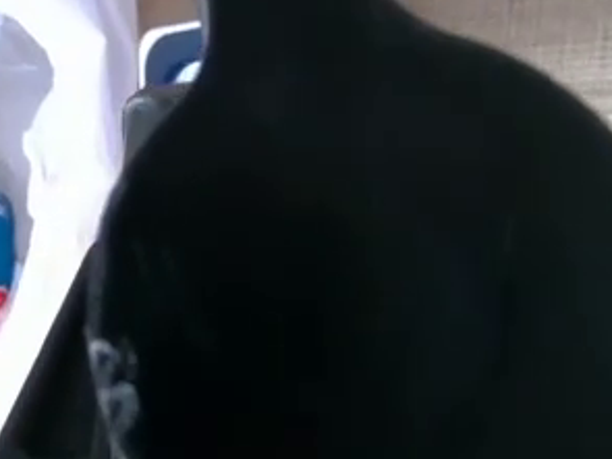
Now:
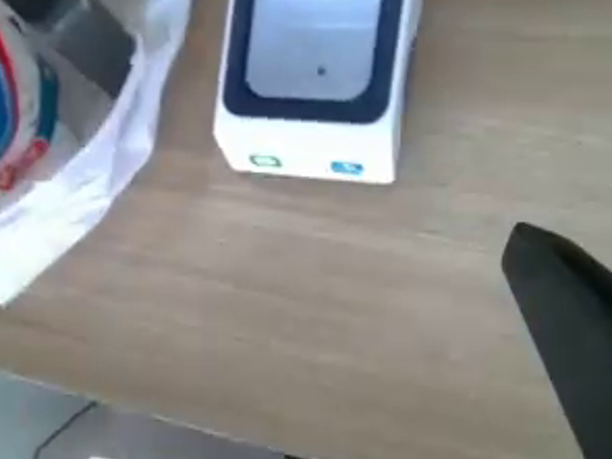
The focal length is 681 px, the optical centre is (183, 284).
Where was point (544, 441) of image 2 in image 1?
out of view
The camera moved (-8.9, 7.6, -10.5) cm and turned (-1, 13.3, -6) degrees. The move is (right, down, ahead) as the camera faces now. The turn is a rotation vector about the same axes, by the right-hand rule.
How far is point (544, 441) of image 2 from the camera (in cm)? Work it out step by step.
Same point in image 1: out of view, so can't triangulate
Estimated depth ≈ 32.6 cm
